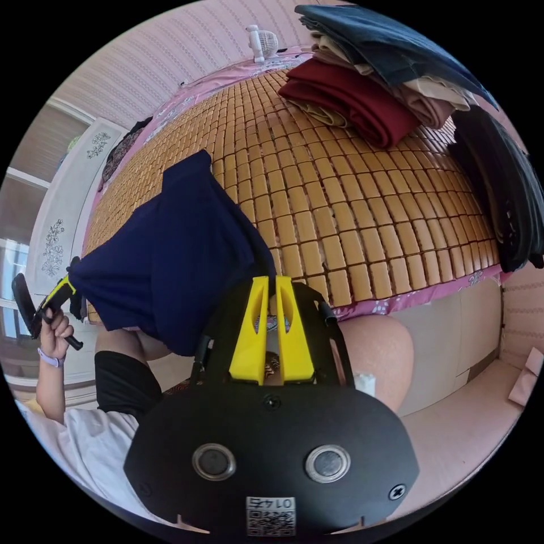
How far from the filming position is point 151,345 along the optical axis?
438mm

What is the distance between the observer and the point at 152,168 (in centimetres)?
35.4

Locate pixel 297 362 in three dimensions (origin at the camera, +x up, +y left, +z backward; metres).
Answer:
(-0.036, -0.011, -0.062)

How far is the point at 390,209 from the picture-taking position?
0.499ft

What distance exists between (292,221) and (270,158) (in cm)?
12.2

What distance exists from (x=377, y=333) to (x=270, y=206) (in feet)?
0.66

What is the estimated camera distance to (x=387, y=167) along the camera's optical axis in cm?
15.5

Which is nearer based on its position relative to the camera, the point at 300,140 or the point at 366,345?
the point at 366,345

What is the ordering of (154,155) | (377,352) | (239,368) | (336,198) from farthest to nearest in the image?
(154,155)
(336,198)
(377,352)
(239,368)

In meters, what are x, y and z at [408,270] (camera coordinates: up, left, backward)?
(0.009, -0.154, -0.141)

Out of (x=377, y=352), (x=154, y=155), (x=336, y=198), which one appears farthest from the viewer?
(x=154, y=155)

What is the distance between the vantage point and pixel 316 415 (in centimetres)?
3.9

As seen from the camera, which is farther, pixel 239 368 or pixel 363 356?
pixel 363 356

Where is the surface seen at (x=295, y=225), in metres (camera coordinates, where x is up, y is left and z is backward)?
(0.065, -0.028, -0.188)

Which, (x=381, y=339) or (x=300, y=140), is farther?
(x=300, y=140)

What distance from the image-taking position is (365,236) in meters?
0.16

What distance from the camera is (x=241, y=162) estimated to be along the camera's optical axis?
225 millimetres

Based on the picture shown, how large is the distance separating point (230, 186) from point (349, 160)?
0.18 m

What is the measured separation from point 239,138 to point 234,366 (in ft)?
1.19

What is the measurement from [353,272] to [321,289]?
0.04 m

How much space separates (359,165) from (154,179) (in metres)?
0.51

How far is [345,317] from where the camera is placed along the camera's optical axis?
181 mm

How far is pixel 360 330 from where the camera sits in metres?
0.15
